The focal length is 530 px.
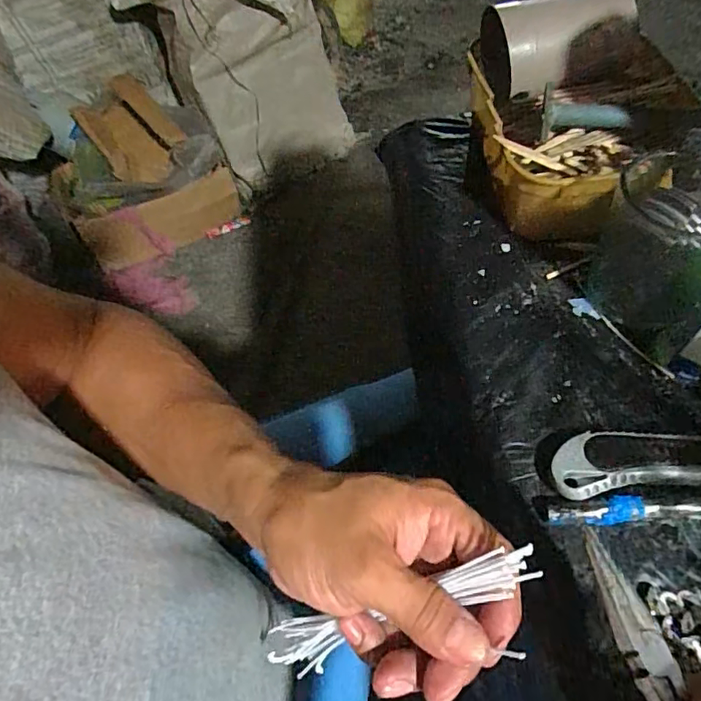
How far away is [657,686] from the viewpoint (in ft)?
0.68

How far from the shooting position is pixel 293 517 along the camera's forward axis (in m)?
0.26

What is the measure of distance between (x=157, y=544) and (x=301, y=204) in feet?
4.44

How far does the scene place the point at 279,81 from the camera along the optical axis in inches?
58.48

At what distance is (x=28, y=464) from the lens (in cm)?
23.9

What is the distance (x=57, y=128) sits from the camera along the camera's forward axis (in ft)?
4.96

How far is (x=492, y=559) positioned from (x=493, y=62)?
0.35 m

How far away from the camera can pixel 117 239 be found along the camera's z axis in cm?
143.7

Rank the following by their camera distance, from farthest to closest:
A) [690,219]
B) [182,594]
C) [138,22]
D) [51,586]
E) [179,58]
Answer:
[138,22], [179,58], [182,594], [690,219], [51,586]

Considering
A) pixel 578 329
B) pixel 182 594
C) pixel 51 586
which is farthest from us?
pixel 578 329

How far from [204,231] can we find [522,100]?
1216 mm

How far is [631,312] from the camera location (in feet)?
1.06

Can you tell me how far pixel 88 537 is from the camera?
248 millimetres

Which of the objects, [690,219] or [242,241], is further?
[242,241]

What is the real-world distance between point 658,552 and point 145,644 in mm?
252

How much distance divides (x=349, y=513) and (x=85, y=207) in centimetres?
142.4

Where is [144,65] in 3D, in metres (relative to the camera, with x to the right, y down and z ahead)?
(-0.623, -0.894, 1.636)

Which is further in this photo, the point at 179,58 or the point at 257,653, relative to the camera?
the point at 179,58

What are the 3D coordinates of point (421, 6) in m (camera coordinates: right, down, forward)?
(0.352, -1.668, 2.343)

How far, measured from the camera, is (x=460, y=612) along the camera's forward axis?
24.7 centimetres

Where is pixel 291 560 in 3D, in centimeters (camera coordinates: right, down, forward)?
(-2.3, 9.3, 25.8)

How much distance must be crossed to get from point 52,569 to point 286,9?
150.0 centimetres
